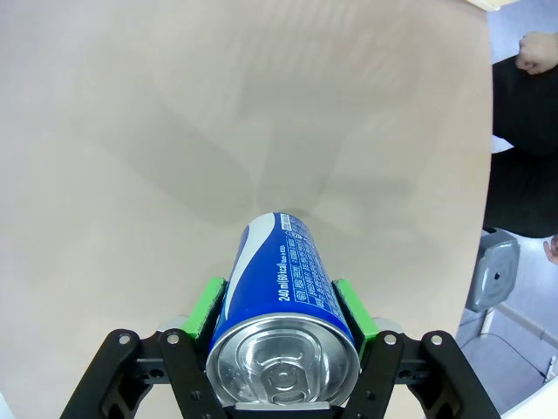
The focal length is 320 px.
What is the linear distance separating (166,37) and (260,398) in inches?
9.64

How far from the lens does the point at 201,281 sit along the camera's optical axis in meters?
0.26

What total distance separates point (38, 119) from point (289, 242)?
22.9 centimetres

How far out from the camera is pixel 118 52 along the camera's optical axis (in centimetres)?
20.2

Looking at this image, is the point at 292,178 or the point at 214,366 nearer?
the point at 214,366

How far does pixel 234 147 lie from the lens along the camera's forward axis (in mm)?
238

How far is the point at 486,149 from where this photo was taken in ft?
0.94

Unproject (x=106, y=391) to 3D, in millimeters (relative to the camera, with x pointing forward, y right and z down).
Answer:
(71, -50, 50)

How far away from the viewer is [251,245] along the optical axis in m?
0.15

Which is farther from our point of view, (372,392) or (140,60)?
(140,60)

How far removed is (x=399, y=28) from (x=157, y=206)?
265 millimetres

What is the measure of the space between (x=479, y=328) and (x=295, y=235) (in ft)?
6.29

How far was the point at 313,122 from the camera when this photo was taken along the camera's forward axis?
0.806ft

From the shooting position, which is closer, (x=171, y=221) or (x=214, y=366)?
(x=214, y=366)

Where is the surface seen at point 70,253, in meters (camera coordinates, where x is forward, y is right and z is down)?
(0.228, -0.181, 0.032)

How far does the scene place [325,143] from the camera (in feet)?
0.82

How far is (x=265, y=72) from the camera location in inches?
9.03

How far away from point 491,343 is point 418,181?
2.00 m

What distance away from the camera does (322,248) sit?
0.890ft

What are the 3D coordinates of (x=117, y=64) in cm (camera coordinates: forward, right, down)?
(20.4, -12.8, -11.9)

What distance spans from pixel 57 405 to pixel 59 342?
0.355ft

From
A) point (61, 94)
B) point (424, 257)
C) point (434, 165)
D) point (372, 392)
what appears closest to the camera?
point (372, 392)

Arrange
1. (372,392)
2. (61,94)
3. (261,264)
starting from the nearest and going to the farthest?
(372,392) < (261,264) < (61,94)
